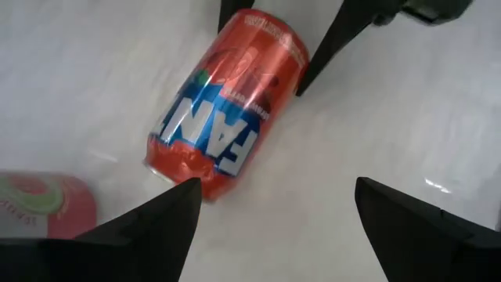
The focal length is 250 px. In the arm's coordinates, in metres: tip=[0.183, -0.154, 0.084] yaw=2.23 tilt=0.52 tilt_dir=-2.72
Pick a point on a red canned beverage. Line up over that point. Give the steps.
Red canned beverage: pixel (237, 90)
Spot straight below the gripper: (249, 186)
Error right in the image ≈ -0.015 m
Error up in the image ≈ 0.052 m
Image right, in the arm's axes = (cos(yaw), sin(yaw)) = (cos(2.23), sin(2.23)) = (-0.612, 0.790)
Image up, in the arm's axes = (-sin(yaw), cos(yaw)) = (-0.790, -0.612)
Move = error right × image right + error up × image up = -0.015 × (-0.612, 0.790) + 0.052 × (-0.790, -0.612) = (-0.032, -0.044) m
Goal = tip + move = (0.183, -0.154) + (-0.032, -0.044) = (0.151, -0.198) m
Distance to move = √((-0.032)² + (-0.044)²) = 0.054 m
Lined up already (within 0.02 m)? 0.054 ≥ 0.02, so no
